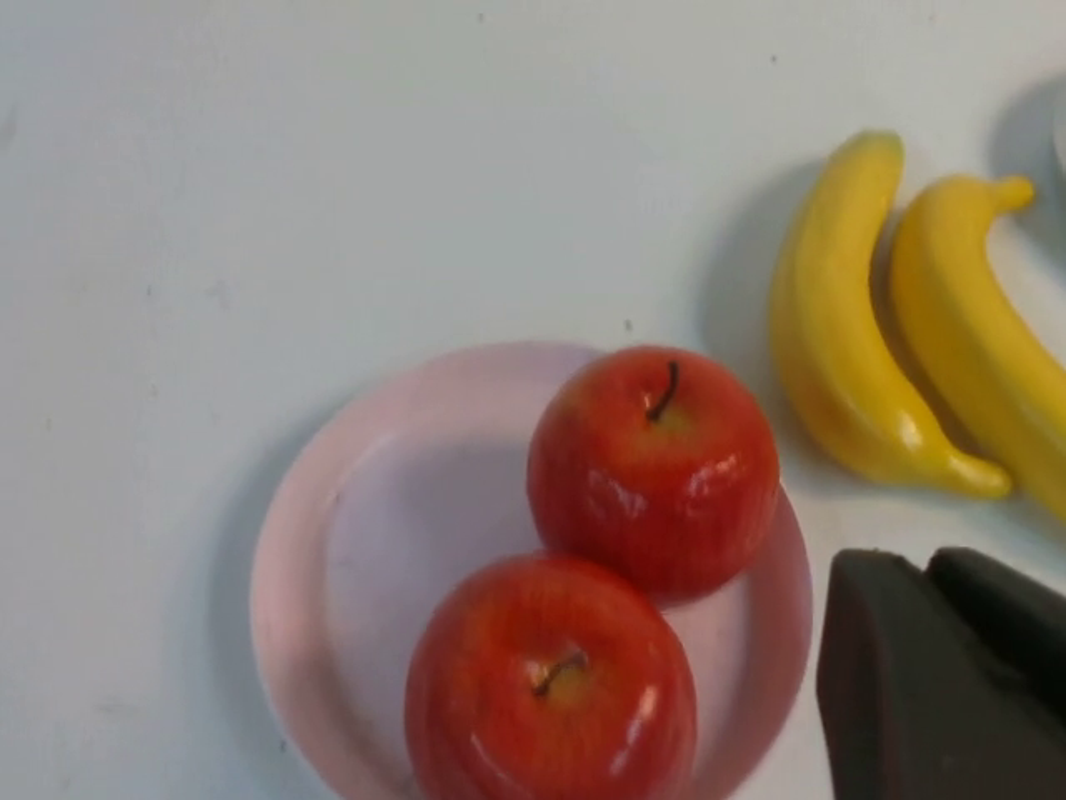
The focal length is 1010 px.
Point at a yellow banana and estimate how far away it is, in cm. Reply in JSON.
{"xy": [845, 384], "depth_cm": 35.8}
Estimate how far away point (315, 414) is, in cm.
39.4
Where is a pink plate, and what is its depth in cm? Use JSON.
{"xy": [405, 495], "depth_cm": 36.9}
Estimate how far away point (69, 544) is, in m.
0.36
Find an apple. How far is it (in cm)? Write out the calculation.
Position in the image: (553, 692)
Edge pixels: (407, 676), (692, 676)
Apparent span = 692 − 407 = 285 px
Real span ≈ 7.5 cm
Distance from the camera = focal length × real span ÷ apparent span = 1010 × 7.5 ÷ 285 = 26.6 cm
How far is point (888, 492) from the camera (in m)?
0.37
